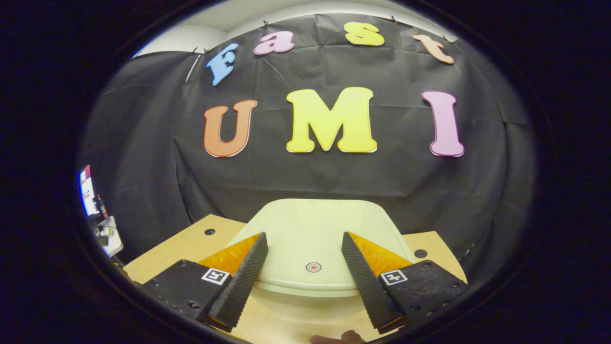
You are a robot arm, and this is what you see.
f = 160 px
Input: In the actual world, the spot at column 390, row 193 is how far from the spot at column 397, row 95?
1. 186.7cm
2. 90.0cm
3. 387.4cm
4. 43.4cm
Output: 4.
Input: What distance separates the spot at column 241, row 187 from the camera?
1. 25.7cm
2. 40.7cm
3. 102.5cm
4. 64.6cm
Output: 4.
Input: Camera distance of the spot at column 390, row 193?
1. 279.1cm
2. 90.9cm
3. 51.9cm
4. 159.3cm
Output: 3.
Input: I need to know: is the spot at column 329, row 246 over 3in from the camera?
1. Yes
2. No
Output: 1.
